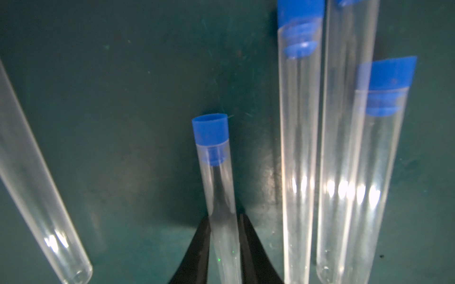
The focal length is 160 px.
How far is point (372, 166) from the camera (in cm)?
7.9
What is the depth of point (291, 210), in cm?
8.5
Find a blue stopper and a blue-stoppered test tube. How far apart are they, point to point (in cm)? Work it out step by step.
Blue stopper: pixel (211, 129), depth ≈ 7.0 cm
Blue-stoppered test tube: pixel (392, 72), depth ≈ 6.5 cm
Difference across the image ≈ 7.8 cm
Depth difference = 7.0 - 6.5 = 0.5 cm
Total distance = √(difference across the image² + depth difference²) = √(7.8² + 0.5²) = 7.8 cm
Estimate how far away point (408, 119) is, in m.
0.072
